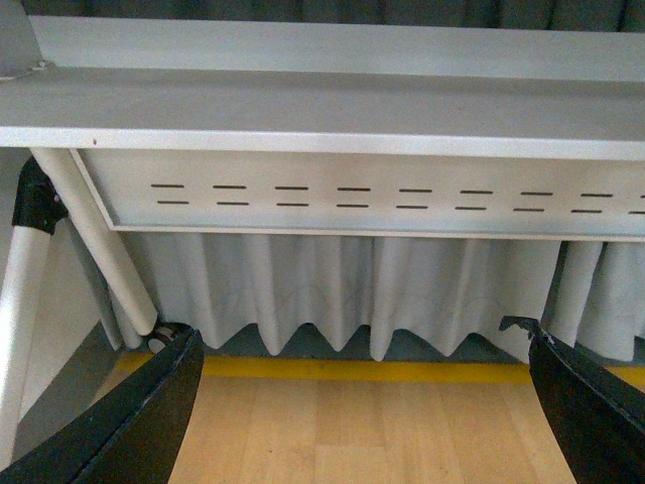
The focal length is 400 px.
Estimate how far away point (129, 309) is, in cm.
68.7
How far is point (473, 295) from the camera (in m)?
0.78
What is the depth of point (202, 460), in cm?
65.9
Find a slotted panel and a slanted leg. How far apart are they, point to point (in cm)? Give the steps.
Slotted panel: at (363, 197), depth ≈ 58.1 cm
Slanted leg: at (96, 237), depth ≈ 58.0 cm
Difference across the image ≈ 39.2 cm
Depth difference = 58.1 - 58.0 = 0.1 cm
Distance = √(difference across the image² + depth difference²) = √(39.2² + 0.1²) = 39.2 cm
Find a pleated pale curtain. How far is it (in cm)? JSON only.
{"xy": [333, 292], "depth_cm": 76.4}
